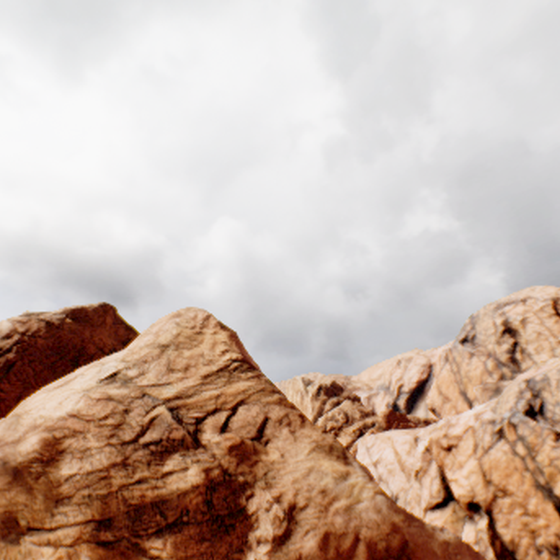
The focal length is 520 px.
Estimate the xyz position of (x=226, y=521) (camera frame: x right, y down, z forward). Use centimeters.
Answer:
(-259, 1122, 2464)

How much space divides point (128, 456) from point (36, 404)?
322 inches

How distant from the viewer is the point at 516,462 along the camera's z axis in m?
42.5

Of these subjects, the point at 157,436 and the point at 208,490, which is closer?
the point at 208,490

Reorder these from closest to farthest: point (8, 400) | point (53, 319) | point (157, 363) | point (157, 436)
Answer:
1. point (157, 436)
2. point (157, 363)
3. point (8, 400)
4. point (53, 319)

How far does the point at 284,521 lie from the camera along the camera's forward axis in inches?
962

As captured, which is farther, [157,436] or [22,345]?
[22,345]

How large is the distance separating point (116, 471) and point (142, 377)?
27.9ft

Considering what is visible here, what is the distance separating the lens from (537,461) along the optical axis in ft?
136

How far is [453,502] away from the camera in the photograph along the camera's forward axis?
49195 mm

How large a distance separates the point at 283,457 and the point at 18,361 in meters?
30.5

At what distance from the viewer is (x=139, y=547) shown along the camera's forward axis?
23327mm

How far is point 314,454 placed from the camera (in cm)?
2805

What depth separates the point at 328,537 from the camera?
23.9 m

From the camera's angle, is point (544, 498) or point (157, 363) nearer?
point (157, 363)

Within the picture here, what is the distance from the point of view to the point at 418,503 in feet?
172

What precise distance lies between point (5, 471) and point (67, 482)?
3.48 metres

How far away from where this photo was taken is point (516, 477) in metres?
42.3

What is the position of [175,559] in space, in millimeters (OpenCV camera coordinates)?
(-4658, 12222, 23188)

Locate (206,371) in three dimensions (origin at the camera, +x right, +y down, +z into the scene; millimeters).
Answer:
(-4823, 5875, 33547)

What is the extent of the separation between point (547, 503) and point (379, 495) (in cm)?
2164

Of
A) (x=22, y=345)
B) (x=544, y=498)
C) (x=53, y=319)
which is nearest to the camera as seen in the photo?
(x=544, y=498)

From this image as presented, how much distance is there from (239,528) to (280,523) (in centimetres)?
189
